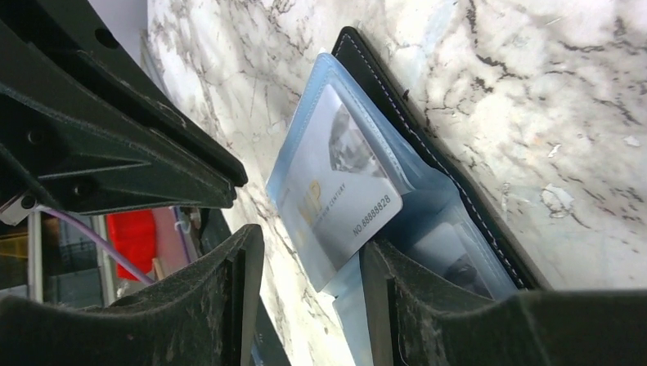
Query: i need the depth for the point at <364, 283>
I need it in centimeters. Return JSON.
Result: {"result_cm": 12.3}
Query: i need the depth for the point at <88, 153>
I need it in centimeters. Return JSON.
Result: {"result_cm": 14.9}
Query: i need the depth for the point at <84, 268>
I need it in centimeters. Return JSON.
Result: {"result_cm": 219.4}
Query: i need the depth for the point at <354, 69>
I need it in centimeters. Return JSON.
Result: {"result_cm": 14.5}
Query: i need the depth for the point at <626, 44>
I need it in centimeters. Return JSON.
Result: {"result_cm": 7.7}
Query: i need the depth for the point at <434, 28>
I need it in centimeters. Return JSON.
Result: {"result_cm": 11.7}
